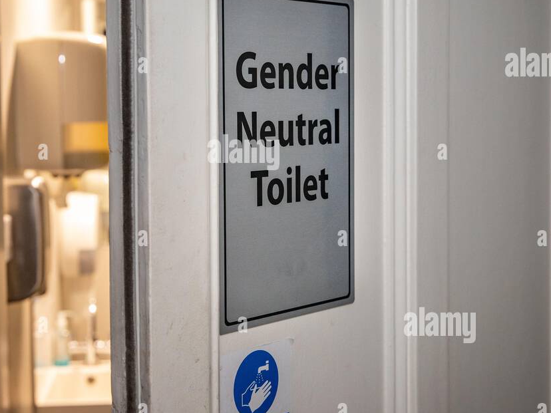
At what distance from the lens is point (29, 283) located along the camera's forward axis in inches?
78.9

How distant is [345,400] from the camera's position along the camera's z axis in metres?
1.20

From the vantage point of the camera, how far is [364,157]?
119 centimetres

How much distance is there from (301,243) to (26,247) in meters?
1.19

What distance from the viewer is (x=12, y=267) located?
1.98 meters

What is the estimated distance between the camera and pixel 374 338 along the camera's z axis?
1243 millimetres

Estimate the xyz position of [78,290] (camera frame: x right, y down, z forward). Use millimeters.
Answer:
(-871, 370, 2959)

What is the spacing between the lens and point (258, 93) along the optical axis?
3.40ft

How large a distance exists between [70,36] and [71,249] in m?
0.87

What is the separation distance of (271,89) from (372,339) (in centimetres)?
50

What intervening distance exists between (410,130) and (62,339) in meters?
2.00

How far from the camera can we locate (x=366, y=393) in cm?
124

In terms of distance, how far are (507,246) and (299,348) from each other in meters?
0.55

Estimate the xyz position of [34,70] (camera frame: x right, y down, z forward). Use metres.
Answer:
(-0.79, -0.44, 2.17)

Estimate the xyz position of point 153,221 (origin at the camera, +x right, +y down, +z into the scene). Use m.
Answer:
(-0.17, 0.02, 0.92)

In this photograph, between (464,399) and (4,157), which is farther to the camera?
(4,157)

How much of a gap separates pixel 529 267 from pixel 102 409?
1553 millimetres

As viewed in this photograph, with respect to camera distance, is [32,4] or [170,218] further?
[32,4]

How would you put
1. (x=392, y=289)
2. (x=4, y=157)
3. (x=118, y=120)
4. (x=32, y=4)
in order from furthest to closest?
1. (x=32, y=4)
2. (x=4, y=157)
3. (x=392, y=289)
4. (x=118, y=120)

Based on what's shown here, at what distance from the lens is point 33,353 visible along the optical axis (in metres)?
2.46

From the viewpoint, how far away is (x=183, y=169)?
3.11 feet

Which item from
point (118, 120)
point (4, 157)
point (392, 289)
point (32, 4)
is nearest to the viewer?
point (118, 120)
